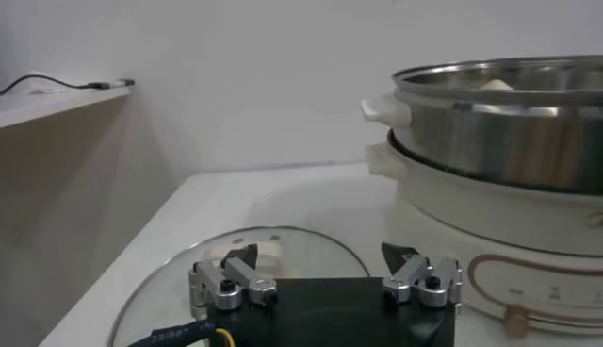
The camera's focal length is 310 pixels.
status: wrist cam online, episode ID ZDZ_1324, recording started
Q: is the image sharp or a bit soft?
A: a bit soft
Q: Does the surface at [112, 330] fall at a range of less than 20 centimetres from the camera?
A: No
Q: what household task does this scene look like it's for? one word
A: Cooking
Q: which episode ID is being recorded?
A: ZDZ_1324
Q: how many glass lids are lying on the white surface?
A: There is one glass lid on the surface.
